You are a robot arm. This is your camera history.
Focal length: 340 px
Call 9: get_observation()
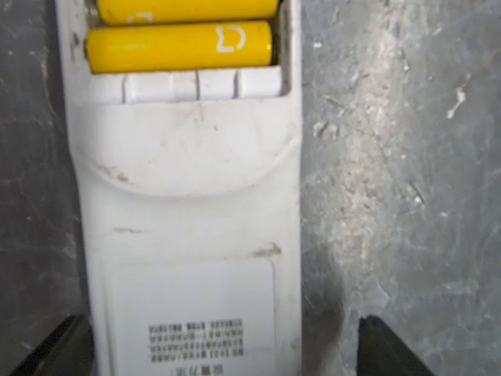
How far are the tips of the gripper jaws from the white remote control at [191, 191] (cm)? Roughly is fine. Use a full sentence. Measured from the fingertips, the white remote control at [191, 191] is 4 cm away.
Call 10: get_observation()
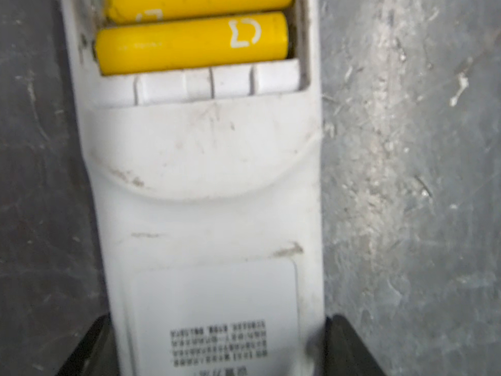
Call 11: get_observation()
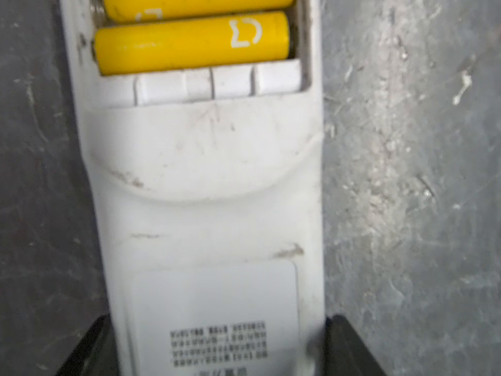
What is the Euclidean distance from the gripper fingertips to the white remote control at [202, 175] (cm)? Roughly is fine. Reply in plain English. Distance from the fingertips to the white remote control at [202, 175]: 5 cm.
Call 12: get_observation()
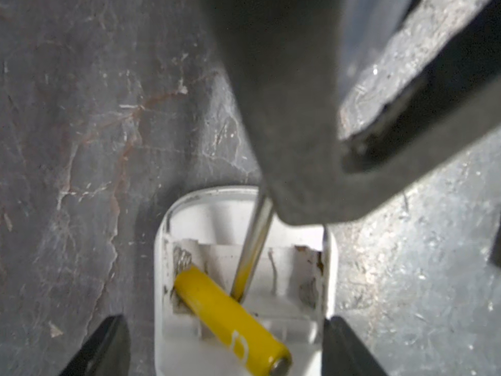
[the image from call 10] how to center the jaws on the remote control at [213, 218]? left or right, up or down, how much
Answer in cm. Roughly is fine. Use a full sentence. Before approaching the remote control at [213, 218], the arm must first move 0 cm left and 4 cm up.
